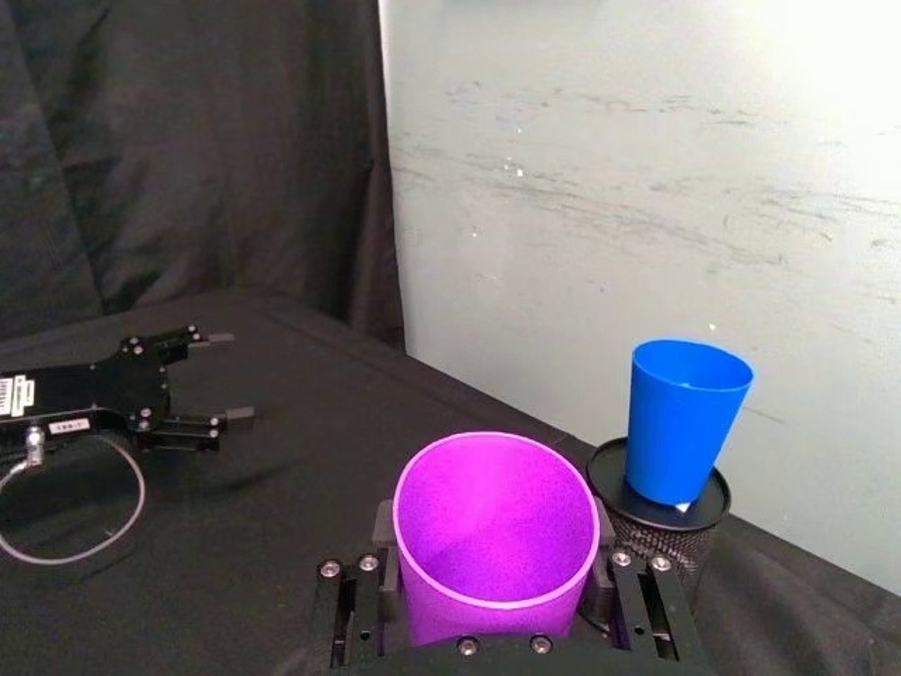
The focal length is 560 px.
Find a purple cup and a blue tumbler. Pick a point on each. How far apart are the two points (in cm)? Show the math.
Purple cup: pixel (496, 517), depth ~ 16.9 cm
Blue tumbler: pixel (693, 423), depth ~ 28.7 cm
Difference in the image plane ~ 11.3 cm
Depth difference = 28.7 - 16.9 = 11.8 cm
Total distance = sqrt(difference in the image plane**2 + depth difference**2) = sqrt(11.3**2 + 11.8**2) = 16.3 cm
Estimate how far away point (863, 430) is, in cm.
59.8
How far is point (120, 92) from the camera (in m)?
0.682
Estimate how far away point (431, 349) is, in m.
1.098
